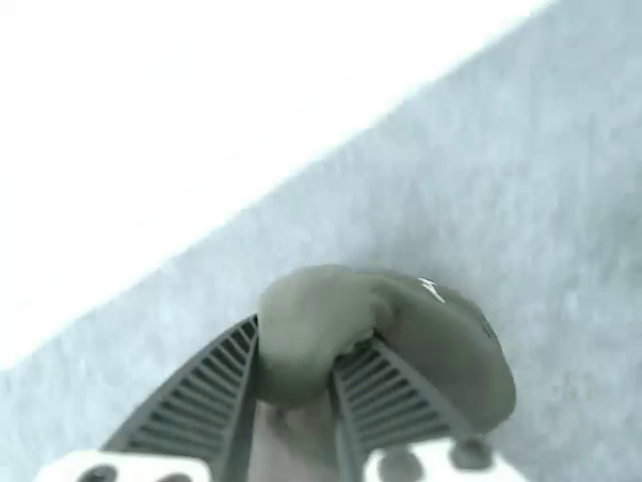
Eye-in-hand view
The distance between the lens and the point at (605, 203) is 39.5 centimetres.
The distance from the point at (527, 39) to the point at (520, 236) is 25.6 centimetres.
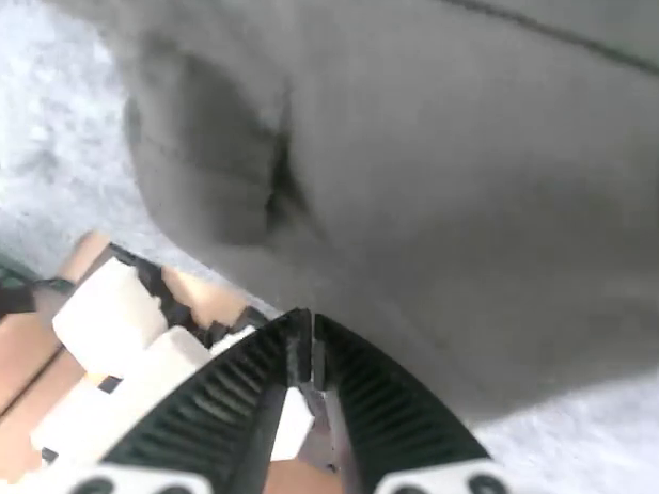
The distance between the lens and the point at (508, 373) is 13.1 centimetres.
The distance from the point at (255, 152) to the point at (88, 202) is 7.9 centimetres.
